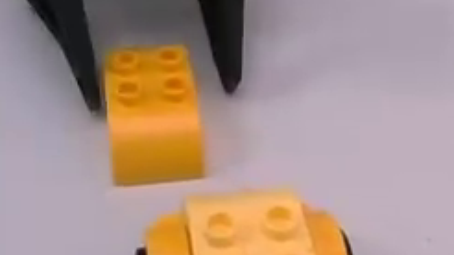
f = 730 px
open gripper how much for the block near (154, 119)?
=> Approx. 3.1 cm
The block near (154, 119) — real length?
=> Approx. 4.9 cm
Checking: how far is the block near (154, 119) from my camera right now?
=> Approx. 24.3 cm
